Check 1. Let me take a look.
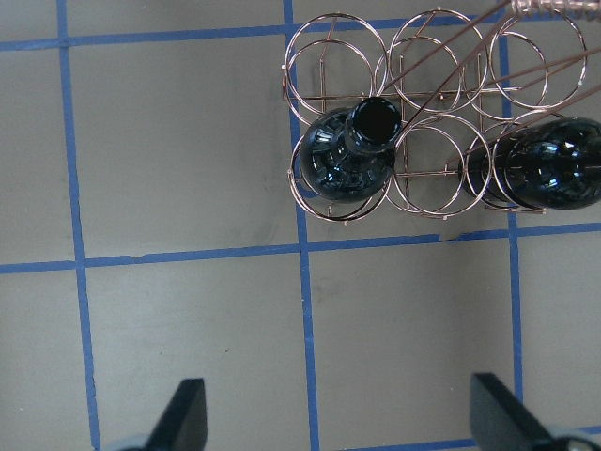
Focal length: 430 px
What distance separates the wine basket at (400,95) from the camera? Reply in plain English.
Somewhere near 44.2 cm.
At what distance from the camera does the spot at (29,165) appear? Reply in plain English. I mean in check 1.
Estimated at 46.6 cm.
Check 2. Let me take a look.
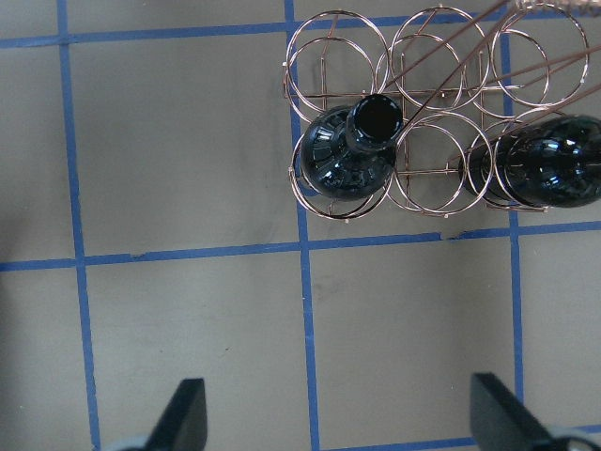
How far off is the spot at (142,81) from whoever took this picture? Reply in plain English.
46.5 cm from the camera.
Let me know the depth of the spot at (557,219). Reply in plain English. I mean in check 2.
The camera is 48.6 cm from the spot at (557,219).
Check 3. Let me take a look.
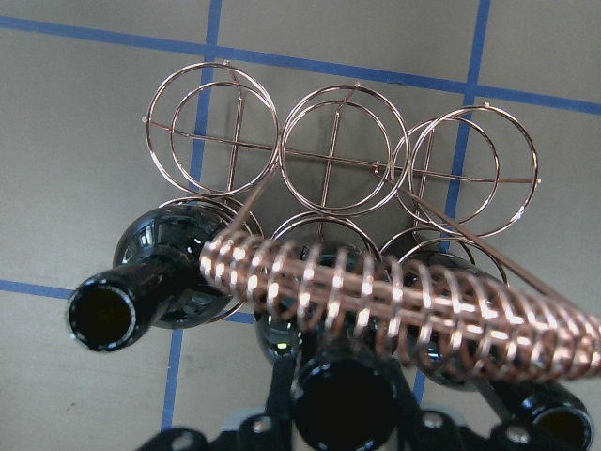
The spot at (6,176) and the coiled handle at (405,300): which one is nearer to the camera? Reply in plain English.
The coiled handle at (405,300), I think.
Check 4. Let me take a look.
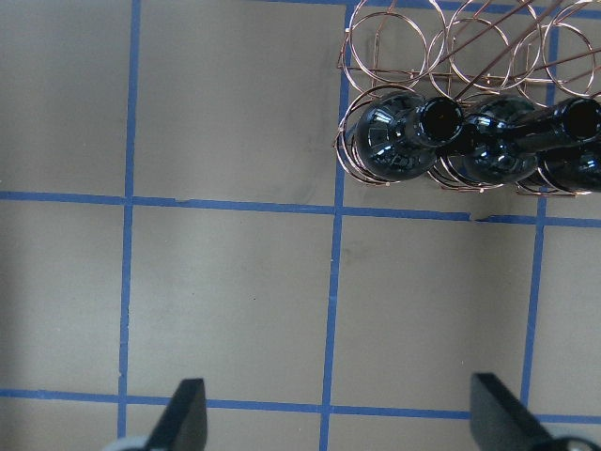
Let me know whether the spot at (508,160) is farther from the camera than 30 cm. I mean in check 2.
yes
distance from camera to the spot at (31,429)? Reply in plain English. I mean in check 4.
The spot at (31,429) sits about 52.2 cm away.
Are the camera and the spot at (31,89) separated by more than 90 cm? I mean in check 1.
no
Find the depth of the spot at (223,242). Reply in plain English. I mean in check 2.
Close to 47.6 cm.
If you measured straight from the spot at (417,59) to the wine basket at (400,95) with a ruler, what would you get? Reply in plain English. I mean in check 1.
roughly 6.5 cm
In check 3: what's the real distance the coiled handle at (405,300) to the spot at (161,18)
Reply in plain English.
About 38.6 cm, straight-line.
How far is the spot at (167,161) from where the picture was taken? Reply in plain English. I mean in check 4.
That's 50.1 cm.
